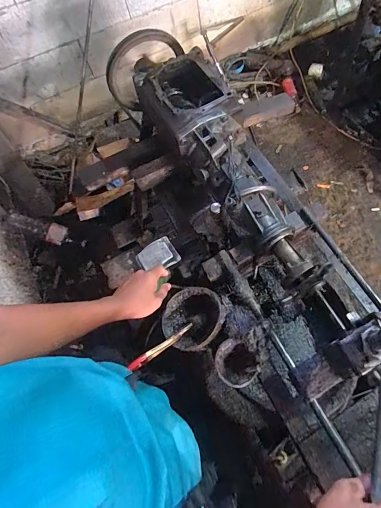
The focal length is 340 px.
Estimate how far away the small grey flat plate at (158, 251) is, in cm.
76.9
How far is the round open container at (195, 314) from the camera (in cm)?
68.0
